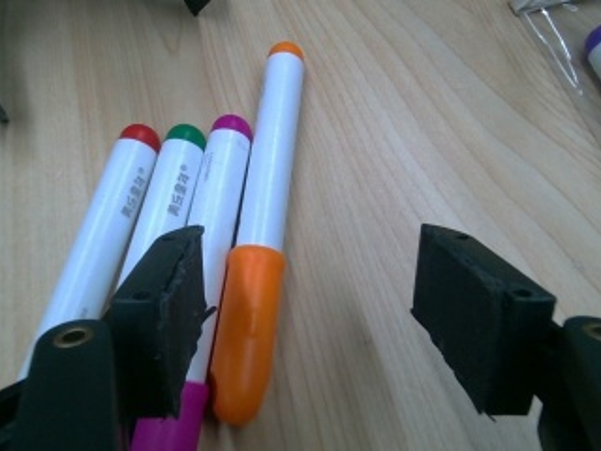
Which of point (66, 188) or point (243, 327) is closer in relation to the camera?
point (243, 327)

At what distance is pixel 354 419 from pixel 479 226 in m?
0.076

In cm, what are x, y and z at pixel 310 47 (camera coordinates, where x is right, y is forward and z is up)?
(0.4, 17.6, 7.6)

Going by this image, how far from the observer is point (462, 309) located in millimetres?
80

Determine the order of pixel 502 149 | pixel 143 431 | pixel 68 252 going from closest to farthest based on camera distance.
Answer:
pixel 143 431 < pixel 68 252 < pixel 502 149

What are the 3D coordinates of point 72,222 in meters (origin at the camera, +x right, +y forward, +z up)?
(-0.079, 0.136, 0.001)

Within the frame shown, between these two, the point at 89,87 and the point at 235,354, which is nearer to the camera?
the point at 235,354

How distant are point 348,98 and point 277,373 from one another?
107mm

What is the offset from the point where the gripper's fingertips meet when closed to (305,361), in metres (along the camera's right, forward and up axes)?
(-0.001, 0.008, -0.034)

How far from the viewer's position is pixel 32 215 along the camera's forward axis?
13.6cm

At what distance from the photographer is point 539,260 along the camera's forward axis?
139 millimetres

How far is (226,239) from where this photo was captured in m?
0.123

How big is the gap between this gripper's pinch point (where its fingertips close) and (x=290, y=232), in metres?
0.027

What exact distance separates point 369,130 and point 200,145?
6.4 cm

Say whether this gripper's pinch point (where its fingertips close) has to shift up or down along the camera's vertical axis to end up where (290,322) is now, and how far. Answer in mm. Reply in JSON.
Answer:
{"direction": "down", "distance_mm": 23}

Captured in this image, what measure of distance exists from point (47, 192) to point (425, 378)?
5.52 inches

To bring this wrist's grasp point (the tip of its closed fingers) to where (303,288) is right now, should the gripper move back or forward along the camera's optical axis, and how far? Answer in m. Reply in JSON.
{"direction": "forward", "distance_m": 0.018}

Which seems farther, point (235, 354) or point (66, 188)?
point (66, 188)

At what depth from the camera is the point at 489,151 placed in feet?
0.514

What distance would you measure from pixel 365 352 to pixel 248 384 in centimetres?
3.8

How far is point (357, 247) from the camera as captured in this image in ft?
0.451

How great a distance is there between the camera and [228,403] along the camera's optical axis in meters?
0.102

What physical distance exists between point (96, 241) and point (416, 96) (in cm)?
13.0

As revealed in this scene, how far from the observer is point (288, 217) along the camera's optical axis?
14.1 centimetres

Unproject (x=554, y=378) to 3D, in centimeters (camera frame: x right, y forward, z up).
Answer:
(4.0, 6.7, -2.4)

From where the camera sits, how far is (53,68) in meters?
0.165

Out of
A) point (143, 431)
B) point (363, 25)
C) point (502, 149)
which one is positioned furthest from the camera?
point (363, 25)
